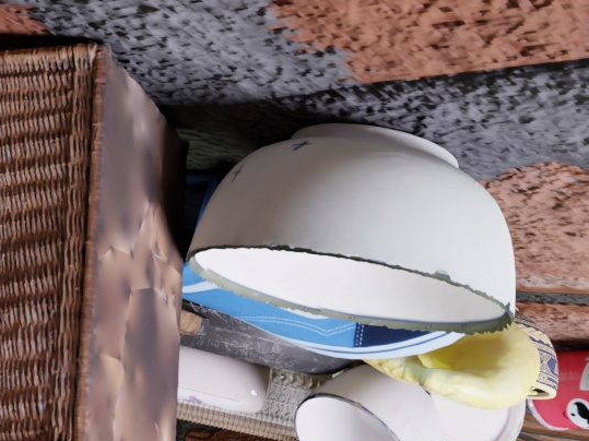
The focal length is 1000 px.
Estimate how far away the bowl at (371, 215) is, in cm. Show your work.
Edge pixels: (195, 229), (516, 291)
Real size ≈ 15.5 cm
Size in pixels = √((516 - 195)² + (291 - 229)²) = 327 px
Distance = focal length · real size / size in pixels = 1000 · 15.5 / 327 = 47.4 cm
